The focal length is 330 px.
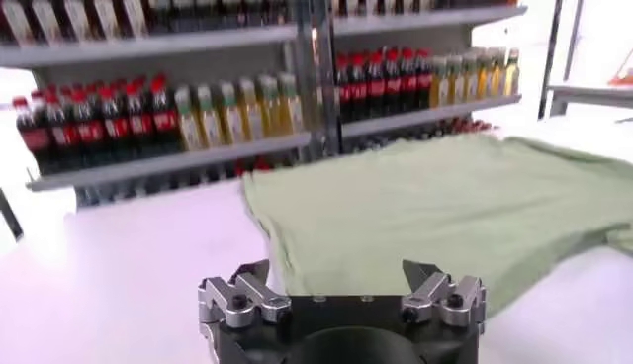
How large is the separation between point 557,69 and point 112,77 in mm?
2837

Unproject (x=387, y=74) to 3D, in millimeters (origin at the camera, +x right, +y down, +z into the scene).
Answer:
(267, -426, 1233)

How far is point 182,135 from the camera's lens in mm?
1073

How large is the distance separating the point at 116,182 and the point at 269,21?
805 mm

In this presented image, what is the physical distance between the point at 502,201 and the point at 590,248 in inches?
4.73

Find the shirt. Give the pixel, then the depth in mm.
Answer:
[445,208], 455 mm

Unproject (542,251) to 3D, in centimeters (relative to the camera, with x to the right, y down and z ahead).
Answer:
(24.2, 6.9, 34.6)

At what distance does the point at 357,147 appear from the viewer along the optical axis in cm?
144.7

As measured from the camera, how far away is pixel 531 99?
7.190 ft

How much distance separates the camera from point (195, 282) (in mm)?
360

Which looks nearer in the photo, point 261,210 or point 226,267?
point 226,267

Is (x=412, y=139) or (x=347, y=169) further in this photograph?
(x=412, y=139)

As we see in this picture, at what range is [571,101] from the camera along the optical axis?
48.15 inches

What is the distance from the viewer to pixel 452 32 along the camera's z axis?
1.616m

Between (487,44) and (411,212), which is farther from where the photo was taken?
(487,44)

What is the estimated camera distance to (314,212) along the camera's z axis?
483 mm

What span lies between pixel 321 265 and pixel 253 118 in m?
0.845

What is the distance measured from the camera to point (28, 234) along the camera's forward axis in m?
0.493
